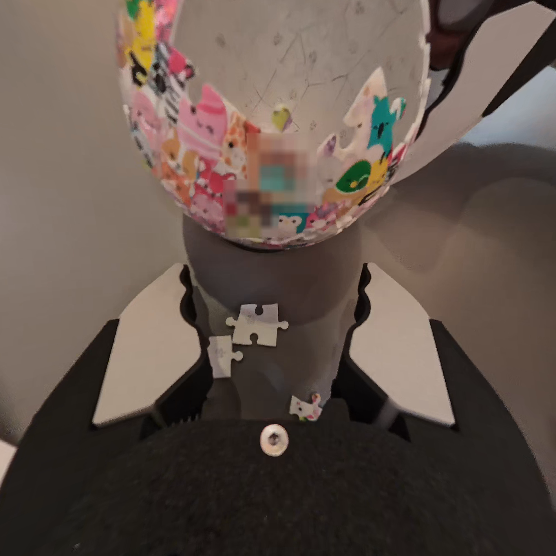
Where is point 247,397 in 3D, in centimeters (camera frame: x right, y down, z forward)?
(-1.9, 7.3, 14.4)

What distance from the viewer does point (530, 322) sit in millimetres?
188

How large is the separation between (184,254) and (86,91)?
0.507 feet

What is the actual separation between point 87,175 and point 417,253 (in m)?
0.253

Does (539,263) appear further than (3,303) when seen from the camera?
Yes

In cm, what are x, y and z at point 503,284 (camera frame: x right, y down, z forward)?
(18.7, 0.6, 19.3)

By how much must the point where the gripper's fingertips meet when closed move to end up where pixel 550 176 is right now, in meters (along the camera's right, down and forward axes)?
(0.275, -0.092, 0.091)

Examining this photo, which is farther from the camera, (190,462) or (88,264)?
(88,264)

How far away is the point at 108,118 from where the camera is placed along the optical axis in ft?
0.583

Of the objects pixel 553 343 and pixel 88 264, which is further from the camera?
pixel 553 343

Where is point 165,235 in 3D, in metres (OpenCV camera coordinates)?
(-0.078, -0.029, 0.162)

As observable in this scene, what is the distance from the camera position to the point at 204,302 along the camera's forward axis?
0.506 ft

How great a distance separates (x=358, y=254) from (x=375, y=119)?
4.67 inches

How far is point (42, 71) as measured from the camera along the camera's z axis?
179 mm

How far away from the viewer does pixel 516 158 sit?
23.4 cm

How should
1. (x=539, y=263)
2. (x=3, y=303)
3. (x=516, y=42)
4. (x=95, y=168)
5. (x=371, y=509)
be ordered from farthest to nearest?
(x=539, y=263), (x=95, y=168), (x=3, y=303), (x=516, y=42), (x=371, y=509)

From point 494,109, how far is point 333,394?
181 mm

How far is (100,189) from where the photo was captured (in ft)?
0.535

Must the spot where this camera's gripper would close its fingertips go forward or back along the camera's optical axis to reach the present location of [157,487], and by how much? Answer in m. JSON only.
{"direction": "back", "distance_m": 0.101}

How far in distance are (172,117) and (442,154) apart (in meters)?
0.250

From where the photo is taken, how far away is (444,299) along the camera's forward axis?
18.2cm

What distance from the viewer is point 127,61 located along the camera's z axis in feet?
0.228

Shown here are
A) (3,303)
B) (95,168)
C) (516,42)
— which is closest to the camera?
(516,42)

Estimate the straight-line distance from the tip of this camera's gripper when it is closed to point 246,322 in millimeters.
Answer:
44

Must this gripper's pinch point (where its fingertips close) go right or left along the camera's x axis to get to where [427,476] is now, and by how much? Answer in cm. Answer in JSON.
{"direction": "right", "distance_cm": 2.9}

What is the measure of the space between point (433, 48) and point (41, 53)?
29.1 cm

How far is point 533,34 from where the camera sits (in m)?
0.107
